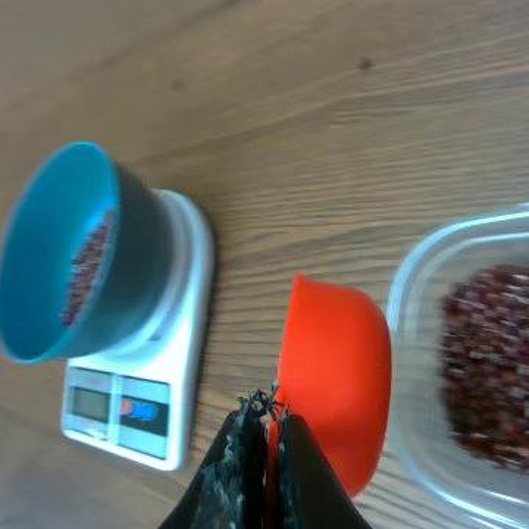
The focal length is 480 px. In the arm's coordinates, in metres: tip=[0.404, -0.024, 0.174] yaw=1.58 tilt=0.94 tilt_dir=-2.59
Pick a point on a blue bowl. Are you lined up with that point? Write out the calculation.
Blue bowl: pixel (81, 188)
Where the gripper would land if lowered straight down: (472, 432)
Offset right in the image: about -0.289 m
Offset up in the image: about 0.194 m
Image right, in the arm's axes = (cos(yaw), sin(yaw)) = (cos(1.58), sin(1.58)) = (-0.009, 1.000)
Image up, in the arm's axes = (-sin(yaw), cos(yaw)) = (-1.000, -0.009)
Move = offset right * image right + offset up * image up = -0.289 * (-0.009, 1.000) + 0.194 * (-1.000, -0.009) = (-0.191, -0.291) m
Target = tip + move = (0.404, -0.024) + (-0.191, -0.291) = (0.213, -0.315) m
Length of the move = sqrt((-0.191)^2 + (-0.291)^2) = 0.348 m
Lined up (within 0.02 m)? 0.348 >= 0.02, so no
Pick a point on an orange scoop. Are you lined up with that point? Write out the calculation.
Orange scoop: pixel (335, 338)
Where the gripper would land if lowered straight down: (472, 432)
Offset right in the image: about 0.003 m
Offset up in the image: about 0.022 m
Image right, in the arm's axes = (cos(yaw), sin(yaw)) = (cos(1.58), sin(1.58)) = (-0.009, 1.000)
Image up, in the arm's axes = (-sin(yaw), cos(yaw)) = (-1.000, -0.009)
Move = offset right * image right + offset up * image up = 0.003 * (-0.009, 1.000) + 0.022 * (-1.000, -0.009) = (-0.022, 0.003) m
Target = tip + move = (0.404, -0.024) + (-0.022, 0.003) = (0.382, -0.021) m
Length of the move = sqrt((-0.022)^2 + 0.003^2) = 0.022 m
Lined up (within 0.02 m)? 0.022 >= 0.02, so no
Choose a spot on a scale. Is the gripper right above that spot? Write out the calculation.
Scale: pixel (127, 412)
Where the gripper would land if lowered straight down: (472, 432)
Offset right in the image: about -0.268 m
Offset up in the image: about 0.012 m
Image right, in the arm's axes = (cos(yaw), sin(yaw)) = (cos(1.58), sin(1.58)) = (-0.009, 1.000)
Image up, in the arm's axes = (-sin(yaw), cos(yaw)) = (-1.000, -0.009)
Move = offset right * image right + offset up * image up = -0.268 * (-0.009, 1.000) + 0.012 * (-1.000, -0.009) = (-0.010, -0.268) m
Target = tip + move = (0.404, -0.024) + (-0.010, -0.268) = (0.394, -0.292) m
Length of the move = sqrt((-0.010)^2 + (-0.268)^2) = 0.268 m
Lined up (within 0.02 m)? 0.268 >= 0.02, so no
